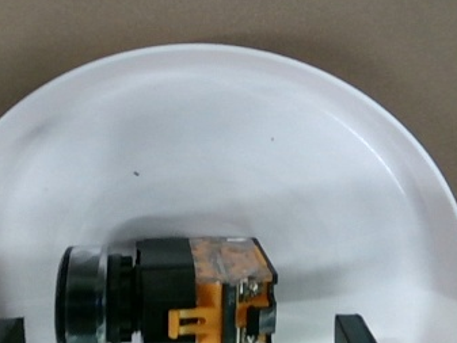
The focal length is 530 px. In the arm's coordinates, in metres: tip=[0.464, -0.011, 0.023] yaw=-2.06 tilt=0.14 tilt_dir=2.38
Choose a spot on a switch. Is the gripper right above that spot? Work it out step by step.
Switch: pixel (171, 298)
Spot straight below the gripper: (179, 325)
Offset right in the image ≈ -0.002 m
Offset up in the image ≈ 0.012 m
Image right, in the arm's axes = (cos(yaw), sin(yaw)) = (cos(-2.06), sin(-2.06)) = (-0.470, -0.883)
Image up, in the arm's axes = (-sin(yaw), cos(yaw)) = (0.883, -0.470)
Move = offset right · image right + offset up · image up = -0.002 · (-0.470, -0.883) + 0.012 · (0.883, -0.470) = (0.012, -0.004) m
New position = tip + move = (0.464, -0.011) + (0.012, -0.004) = (0.476, -0.015) m
Length of the move = √(0.012² + (-0.004)²) = 0.013 m
Lined up (within 0.02 m)? 0.013 < 0.02, so yes
